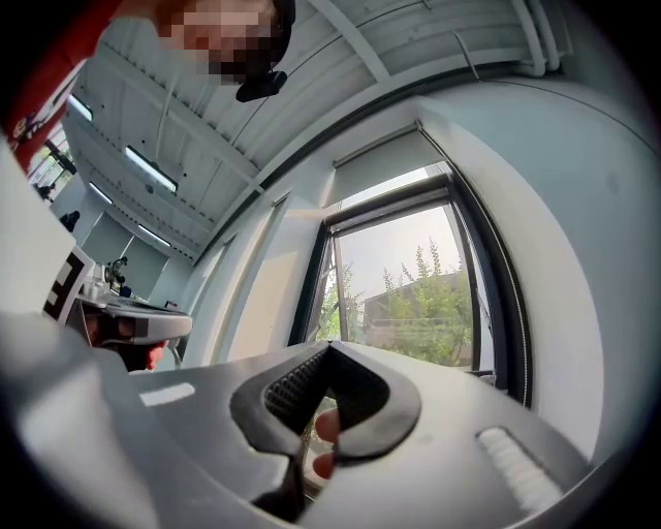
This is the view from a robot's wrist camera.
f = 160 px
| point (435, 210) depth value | 0.651 m. |
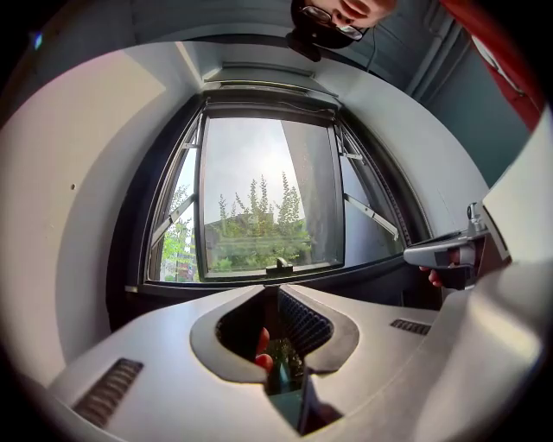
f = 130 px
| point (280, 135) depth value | 0.575 m. |
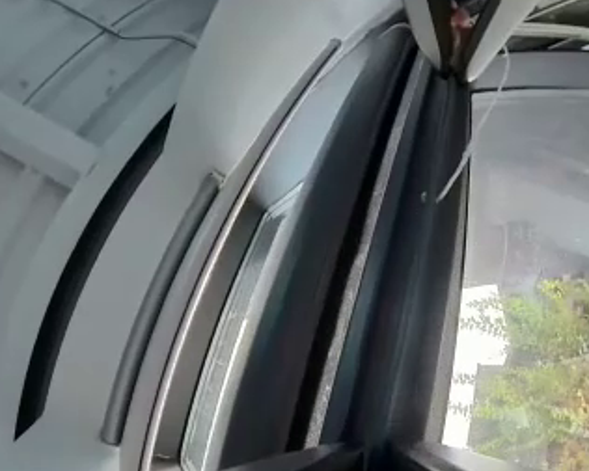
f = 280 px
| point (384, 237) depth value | 0.126 m. |
